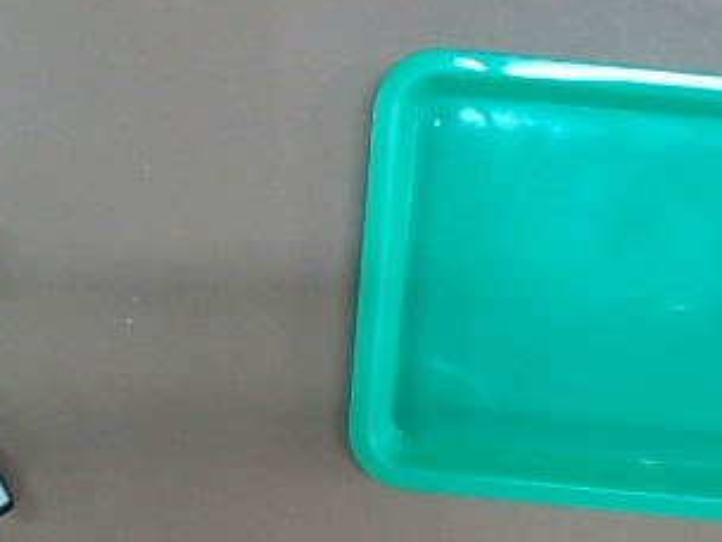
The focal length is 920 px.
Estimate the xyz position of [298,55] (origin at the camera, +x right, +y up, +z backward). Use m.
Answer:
(-0.037, 0.129, -0.562)

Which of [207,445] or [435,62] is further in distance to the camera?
[207,445]

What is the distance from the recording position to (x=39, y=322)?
604 mm

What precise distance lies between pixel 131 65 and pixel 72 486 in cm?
27.4

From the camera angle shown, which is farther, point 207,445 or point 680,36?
point 207,445

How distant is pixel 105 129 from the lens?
1.911 ft

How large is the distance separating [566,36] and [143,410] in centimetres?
35.2

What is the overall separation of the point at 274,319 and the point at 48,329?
0.480 ft

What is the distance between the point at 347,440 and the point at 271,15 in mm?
266

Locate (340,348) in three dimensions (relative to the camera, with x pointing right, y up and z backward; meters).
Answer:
(-0.012, -0.049, -0.582)

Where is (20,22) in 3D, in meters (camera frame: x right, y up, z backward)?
(-0.205, 0.150, -0.580)

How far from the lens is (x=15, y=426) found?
0.616 meters

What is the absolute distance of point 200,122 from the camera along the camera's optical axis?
22.62 inches

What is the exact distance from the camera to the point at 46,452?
2.021 ft

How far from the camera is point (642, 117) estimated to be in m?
0.541

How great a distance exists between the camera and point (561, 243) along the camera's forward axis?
0.557m

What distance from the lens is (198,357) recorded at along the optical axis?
59.4cm

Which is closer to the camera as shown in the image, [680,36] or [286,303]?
[680,36]

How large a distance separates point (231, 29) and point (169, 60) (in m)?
0.042

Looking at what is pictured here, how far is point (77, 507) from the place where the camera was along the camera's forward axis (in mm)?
618

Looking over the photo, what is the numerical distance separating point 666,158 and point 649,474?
0.195 m
